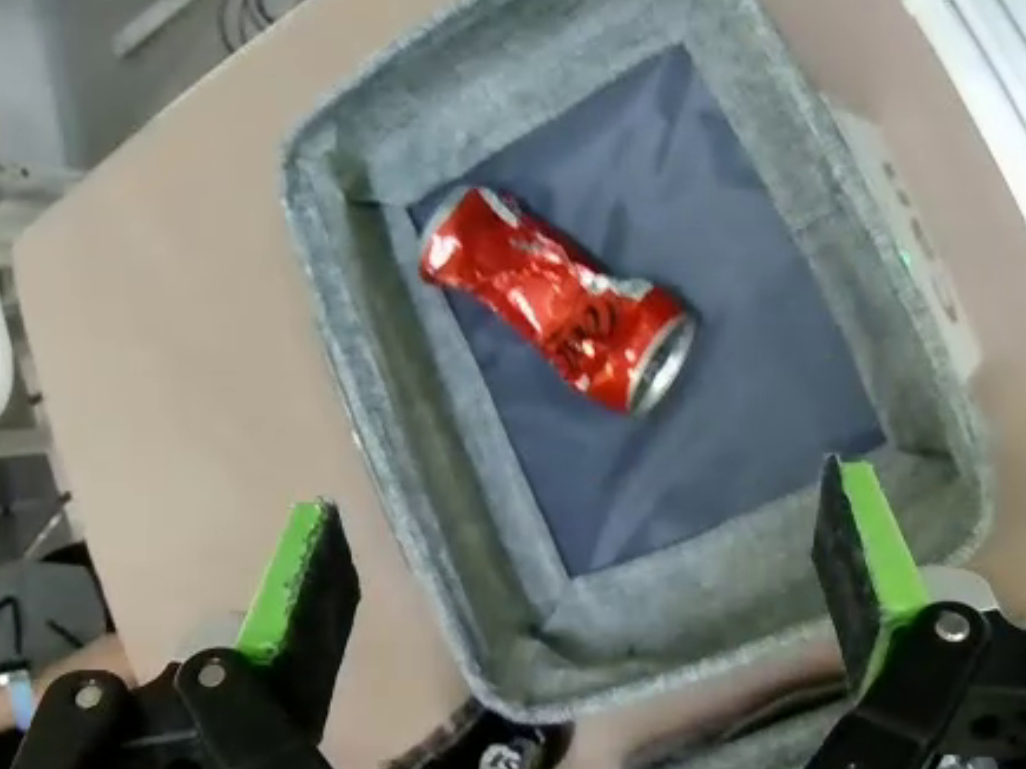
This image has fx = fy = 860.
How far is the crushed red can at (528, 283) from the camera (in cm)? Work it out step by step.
True size ≈ 12.7 cm
Edge pixels: (427, 222), (677, 373)
Size in the image = √((677 − 427)² + (373 − 222)²) = 292 px
Distance from the camera = focal length × true size / size in the image = 860 × 12.7 / 292 = 37.4 cm
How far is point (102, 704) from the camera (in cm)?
9.6
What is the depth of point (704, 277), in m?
0.366
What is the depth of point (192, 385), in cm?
51.2
